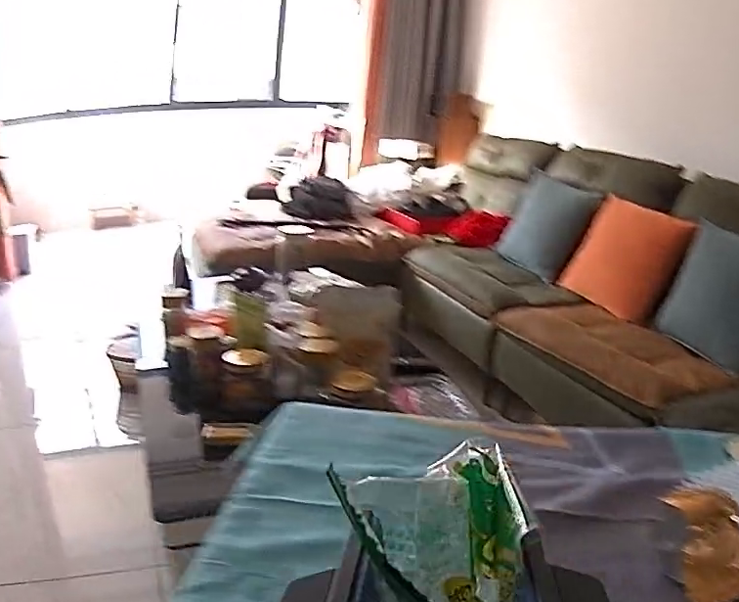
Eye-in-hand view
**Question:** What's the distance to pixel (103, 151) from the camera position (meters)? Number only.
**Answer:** 4.53

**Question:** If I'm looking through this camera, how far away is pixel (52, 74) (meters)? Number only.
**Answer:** 4.18

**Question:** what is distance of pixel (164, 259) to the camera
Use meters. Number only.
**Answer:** 3.78

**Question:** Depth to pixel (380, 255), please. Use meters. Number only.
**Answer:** 2.58

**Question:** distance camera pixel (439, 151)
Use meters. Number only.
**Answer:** 3.79

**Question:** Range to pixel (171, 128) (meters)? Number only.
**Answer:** 4.71

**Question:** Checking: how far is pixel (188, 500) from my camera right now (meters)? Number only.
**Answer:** 0.89

